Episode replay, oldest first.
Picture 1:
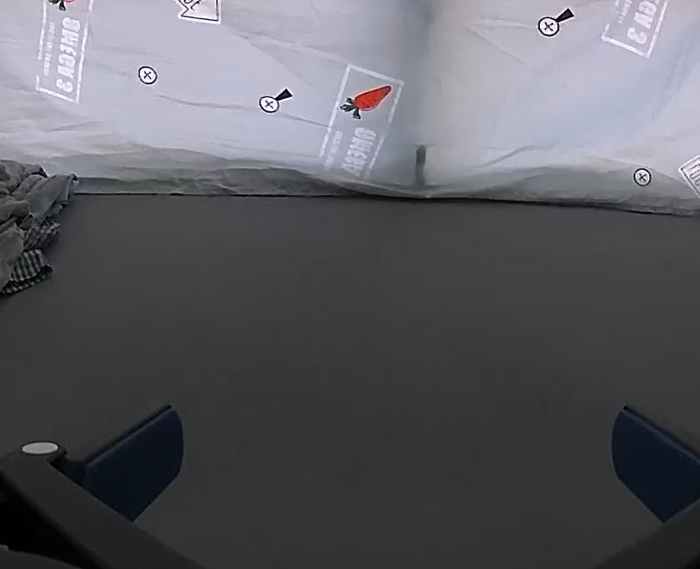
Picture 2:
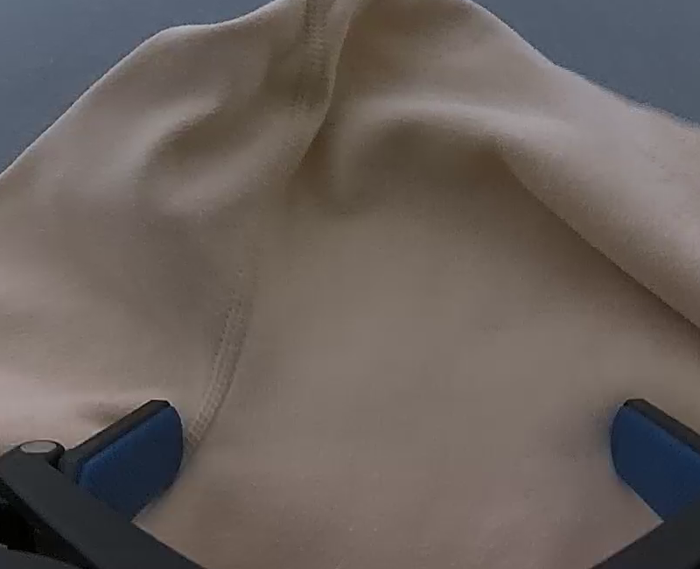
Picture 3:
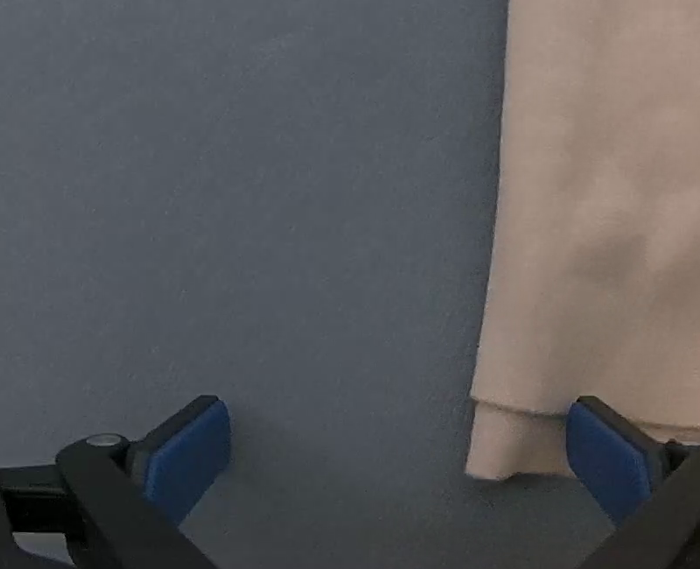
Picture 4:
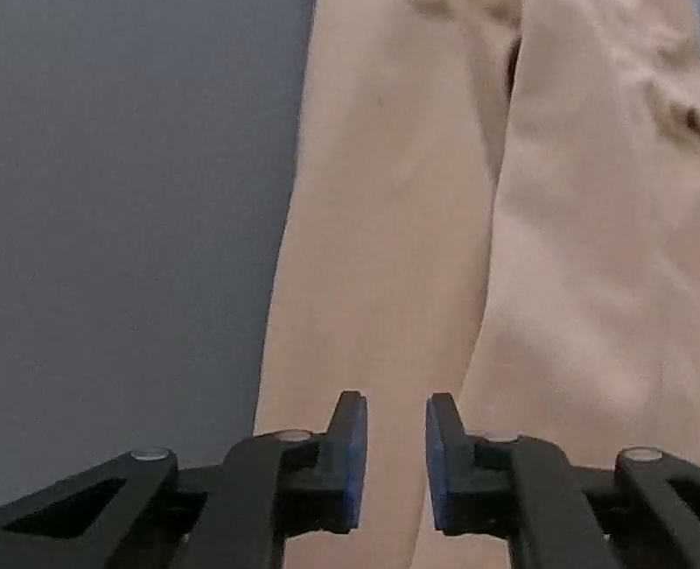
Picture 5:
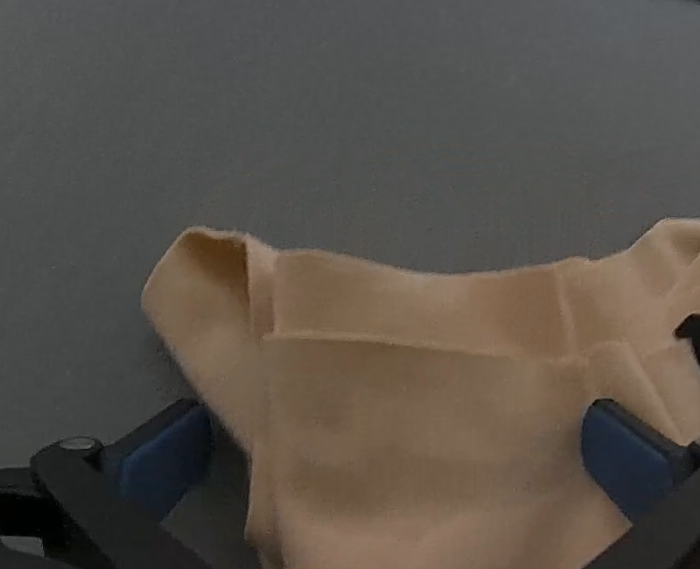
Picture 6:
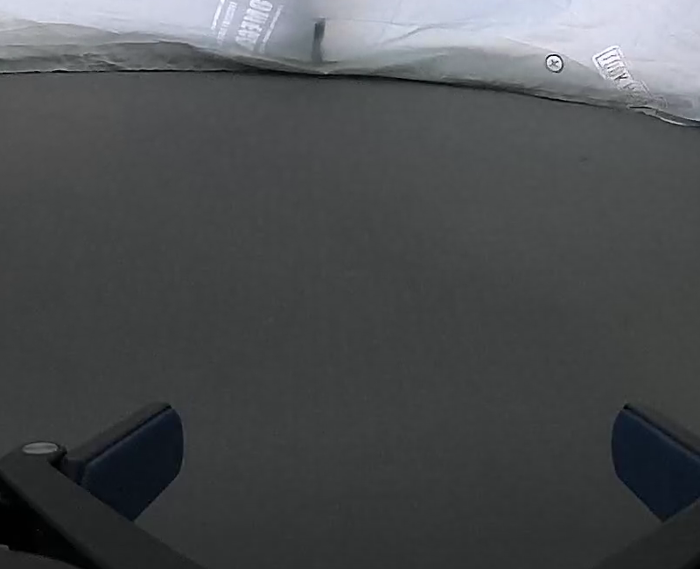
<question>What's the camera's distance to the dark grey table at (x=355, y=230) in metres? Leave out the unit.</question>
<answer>0.609</answer>
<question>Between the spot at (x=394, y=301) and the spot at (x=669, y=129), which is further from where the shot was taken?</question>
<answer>spot at (x=669, y=129)</answer>
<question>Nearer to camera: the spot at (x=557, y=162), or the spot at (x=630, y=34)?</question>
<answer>spot at (x=557, y=162)</answer>
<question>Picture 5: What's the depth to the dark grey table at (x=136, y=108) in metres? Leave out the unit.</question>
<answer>0.210</answer>
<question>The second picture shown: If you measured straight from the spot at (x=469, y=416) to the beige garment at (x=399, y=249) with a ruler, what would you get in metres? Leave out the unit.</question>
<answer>0.049</answer>
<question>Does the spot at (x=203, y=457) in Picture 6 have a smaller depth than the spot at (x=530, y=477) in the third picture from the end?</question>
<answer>No.</answer>
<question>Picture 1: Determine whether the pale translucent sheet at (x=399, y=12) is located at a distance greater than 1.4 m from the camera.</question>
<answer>No.</answer>
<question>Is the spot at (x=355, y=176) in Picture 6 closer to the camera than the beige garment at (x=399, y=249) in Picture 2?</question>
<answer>No.</answer>
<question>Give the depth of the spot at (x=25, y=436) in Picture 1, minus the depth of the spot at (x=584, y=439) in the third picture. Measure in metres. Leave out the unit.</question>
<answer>0.396</answer>
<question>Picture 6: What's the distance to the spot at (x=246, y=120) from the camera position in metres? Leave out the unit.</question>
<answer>0.760</answer>
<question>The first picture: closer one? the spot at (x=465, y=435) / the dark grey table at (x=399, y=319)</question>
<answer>spot at (x=465, y=435)</answer>
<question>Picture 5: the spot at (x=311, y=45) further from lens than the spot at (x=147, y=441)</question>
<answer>Yes.</answer>
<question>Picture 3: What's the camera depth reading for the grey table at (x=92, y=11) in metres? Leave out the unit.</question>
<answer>0.159</answer>
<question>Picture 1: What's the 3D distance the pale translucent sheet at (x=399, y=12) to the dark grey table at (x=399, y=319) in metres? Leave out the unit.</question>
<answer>0.421</answer>
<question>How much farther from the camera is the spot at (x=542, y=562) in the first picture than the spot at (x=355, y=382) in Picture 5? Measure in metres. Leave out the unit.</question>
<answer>0.292</answer>
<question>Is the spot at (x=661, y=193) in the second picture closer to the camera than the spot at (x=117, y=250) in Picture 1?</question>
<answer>Yes.</answer>
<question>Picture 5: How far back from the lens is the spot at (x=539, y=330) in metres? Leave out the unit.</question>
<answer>0.154</answer>
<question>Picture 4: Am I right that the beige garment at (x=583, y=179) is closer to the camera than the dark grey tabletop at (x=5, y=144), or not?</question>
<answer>No.</answer>
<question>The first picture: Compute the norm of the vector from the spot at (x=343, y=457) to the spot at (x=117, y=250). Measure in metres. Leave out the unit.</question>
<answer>0.457</answer>
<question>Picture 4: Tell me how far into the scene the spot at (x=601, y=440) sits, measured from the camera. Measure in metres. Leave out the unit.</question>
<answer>0.227</answer>
